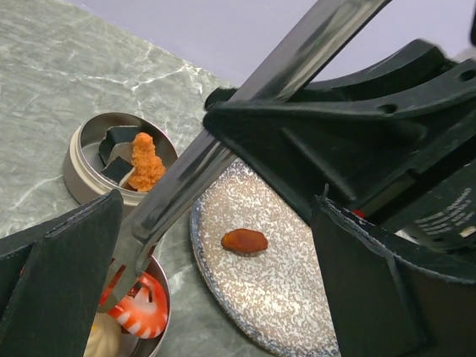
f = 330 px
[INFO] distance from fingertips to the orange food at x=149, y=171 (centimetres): 22.6
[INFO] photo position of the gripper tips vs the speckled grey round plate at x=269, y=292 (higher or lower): higher
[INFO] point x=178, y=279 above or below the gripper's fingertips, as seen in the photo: below
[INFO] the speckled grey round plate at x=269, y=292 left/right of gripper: right
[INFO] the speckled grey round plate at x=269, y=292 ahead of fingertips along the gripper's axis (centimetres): 4.9
